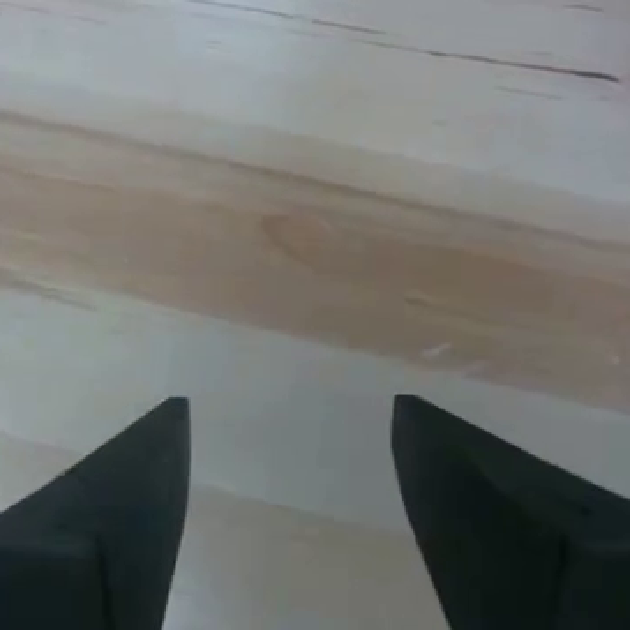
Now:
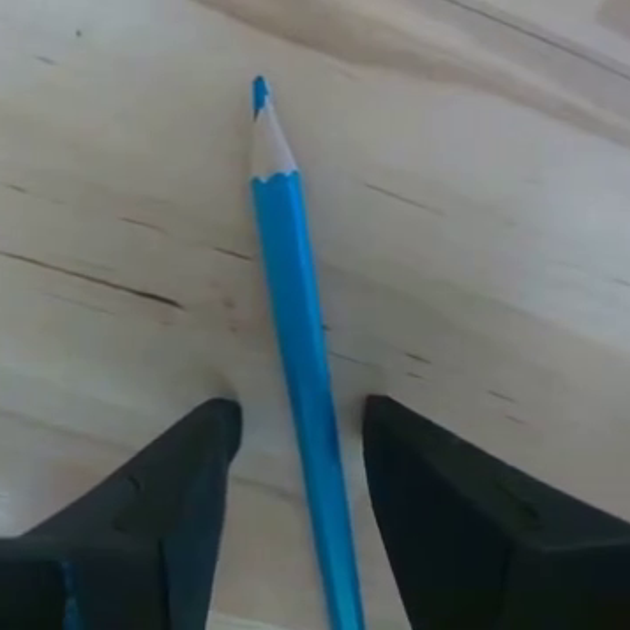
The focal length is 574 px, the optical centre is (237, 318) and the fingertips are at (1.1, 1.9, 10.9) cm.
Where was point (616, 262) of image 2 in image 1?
out of view
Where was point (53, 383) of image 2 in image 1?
[507, 173]
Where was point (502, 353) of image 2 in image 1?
out of view
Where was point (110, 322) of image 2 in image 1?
[558, 106]
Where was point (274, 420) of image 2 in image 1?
out of view
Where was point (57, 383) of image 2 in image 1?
[510, 173]
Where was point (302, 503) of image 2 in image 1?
out of view
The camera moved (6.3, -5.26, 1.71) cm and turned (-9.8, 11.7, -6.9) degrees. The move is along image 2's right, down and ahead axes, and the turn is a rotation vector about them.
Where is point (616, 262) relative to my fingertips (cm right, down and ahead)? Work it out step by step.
In image 1: out of view, so can't triangulate
Depth ≈ 9.0 cm
Right of the camera = (x - centre x) × depth / focal length = (616 - 237) × 9.0 / 574 = 5.9 cm
Down from the camera = (y - centre y) × depth / focal length = (262 - 318) × 9.0 / 574 = -0.9 cm
Offset = (right, down, depth) - fingertips = (5.9, -0.9, 9.0) - (1.1, 1.9, 10.9) = (4.8, -2.8, -1.9) cm
Is that point where the fingertips would close? no
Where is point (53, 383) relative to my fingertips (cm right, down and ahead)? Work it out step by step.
In image 1: (507, 173)
Lens distortion: small
Corrected for the turn = (507, 173) rotated by (9.8, -11.7, 6.9) degrees = (405, 105)
Parallax in x = 405 - 53 = 352 px
Pixels from centre = 405 - 237 = 168 px
Depth = (focal length × move right - pixels from centre × move ahead) / parallax = (574 × 6.3 - 168 × 1.71) / 352 = (3616.2 - 287.28) / 352 = 3328.92 / 352 = 9.5 cm
Right of the camera = (x - centre x) × depth / focal length = (53 - 237) × 9.5 / 574 = -3.0 cm
Down from the camera = (y - centre y) × depth / focal length = (383 - 318) × 9.5 / 574 = 1.1 cm
Offset = (right, down, depth) - fingertips = (-3.0, 1.1, 9.5) - (1.1, 1.9, 10.9) = (-4.1, -0.8, -1.4) cm
Is that point where the fingertips would close? maybe
